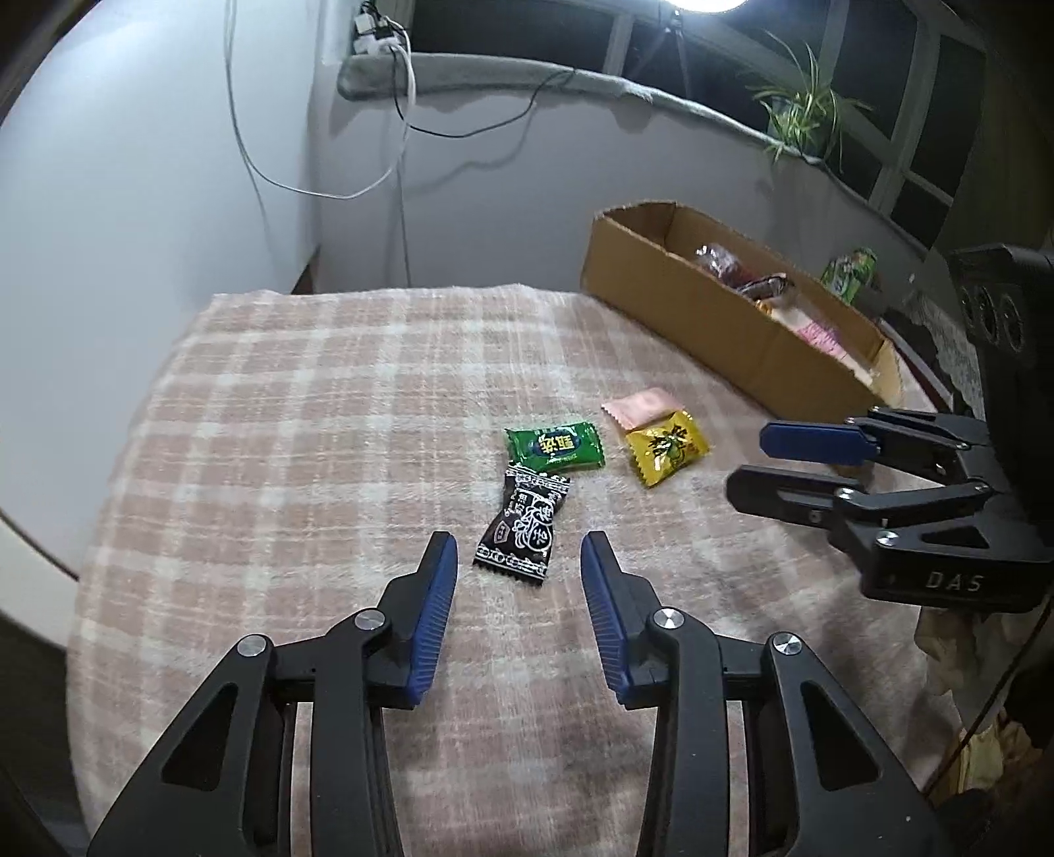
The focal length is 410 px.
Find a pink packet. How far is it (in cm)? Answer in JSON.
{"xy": [645, 406], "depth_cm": 21.6}
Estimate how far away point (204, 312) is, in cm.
22.1
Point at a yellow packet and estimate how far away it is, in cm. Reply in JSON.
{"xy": [667, 444], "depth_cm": 19.6}
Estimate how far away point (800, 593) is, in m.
0.157
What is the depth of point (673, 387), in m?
0.240
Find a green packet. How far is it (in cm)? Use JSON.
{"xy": [561, 447], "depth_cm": 18.9}
